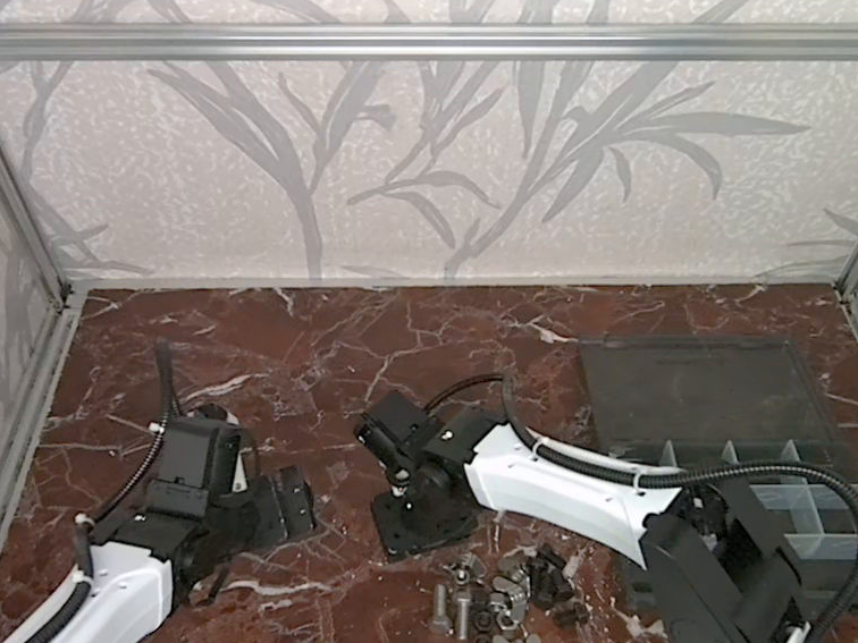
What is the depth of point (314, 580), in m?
0.947
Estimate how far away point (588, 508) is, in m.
0.611
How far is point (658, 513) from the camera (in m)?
0.568
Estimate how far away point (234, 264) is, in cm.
125.8
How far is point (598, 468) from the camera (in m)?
0.621
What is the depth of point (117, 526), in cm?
62.8
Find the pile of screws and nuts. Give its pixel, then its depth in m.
(499, 607), 0.912 m
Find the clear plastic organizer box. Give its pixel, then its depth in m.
(682, 405), 1.104 m
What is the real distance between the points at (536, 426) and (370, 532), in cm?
25.7
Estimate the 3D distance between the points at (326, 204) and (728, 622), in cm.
81.0
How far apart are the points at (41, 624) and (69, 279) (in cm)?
85.8
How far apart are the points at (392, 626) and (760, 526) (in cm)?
46.0
